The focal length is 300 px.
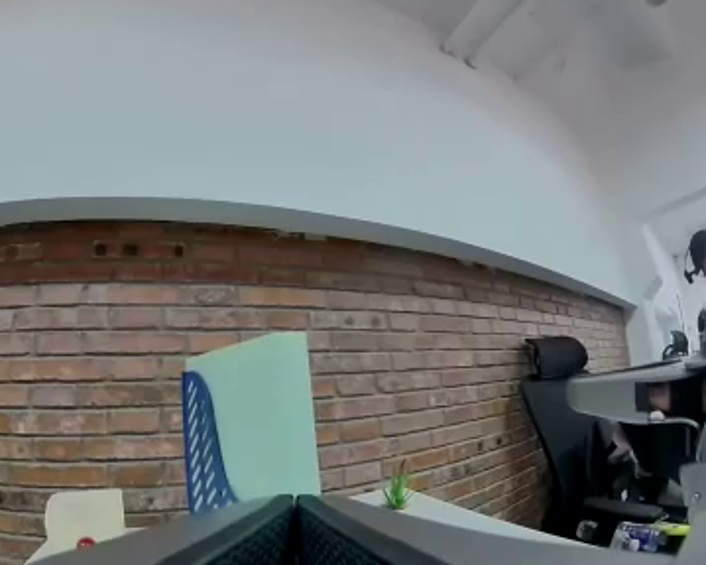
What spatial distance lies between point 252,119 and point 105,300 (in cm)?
56.7

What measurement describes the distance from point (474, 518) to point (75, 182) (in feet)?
3.40

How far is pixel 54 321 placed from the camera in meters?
0.46

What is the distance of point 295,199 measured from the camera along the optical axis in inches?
27.09

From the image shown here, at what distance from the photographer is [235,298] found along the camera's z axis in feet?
2.23

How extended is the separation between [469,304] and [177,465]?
103.7 cm

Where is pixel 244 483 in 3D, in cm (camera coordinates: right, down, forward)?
(-12.3, 23.6, 28.2)

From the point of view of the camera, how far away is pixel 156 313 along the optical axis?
22.69 inches

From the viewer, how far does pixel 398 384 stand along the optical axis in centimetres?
81.4

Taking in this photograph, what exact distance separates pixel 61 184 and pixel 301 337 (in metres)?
0.62

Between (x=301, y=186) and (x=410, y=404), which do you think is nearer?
(x=301, y=186)

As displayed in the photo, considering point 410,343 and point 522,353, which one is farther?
point 522,353

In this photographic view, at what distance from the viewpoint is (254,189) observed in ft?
2.11

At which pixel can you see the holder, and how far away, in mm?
(201,438), 344 mm

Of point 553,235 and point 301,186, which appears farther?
point 553,235

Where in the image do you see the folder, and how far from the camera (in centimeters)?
(264,412), 29.1 centimeters

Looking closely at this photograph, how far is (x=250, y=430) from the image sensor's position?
0.30 m

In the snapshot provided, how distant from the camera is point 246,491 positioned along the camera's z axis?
27.8cm

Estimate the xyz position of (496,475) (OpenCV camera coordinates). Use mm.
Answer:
(547, 658, 900)
